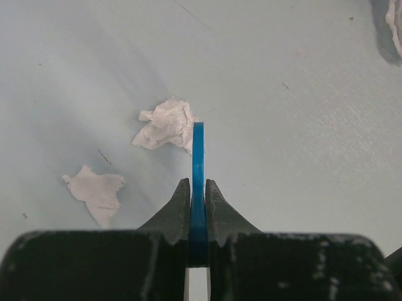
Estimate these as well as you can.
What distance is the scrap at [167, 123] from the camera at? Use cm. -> It's roughly 30.7 centimeters from the lens.
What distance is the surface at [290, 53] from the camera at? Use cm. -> It's roughly 29.1 centimeters from the lens.
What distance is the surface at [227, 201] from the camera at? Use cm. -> It's roughly 30.7 centimeters from the lens.
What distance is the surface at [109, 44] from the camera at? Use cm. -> It's roughly 30.8 centimeters from the lens.
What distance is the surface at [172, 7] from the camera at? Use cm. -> It's roughly 29.9 centimeters from the lens.
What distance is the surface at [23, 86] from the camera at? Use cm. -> It's roughly 32.0 centimeters from the lens.
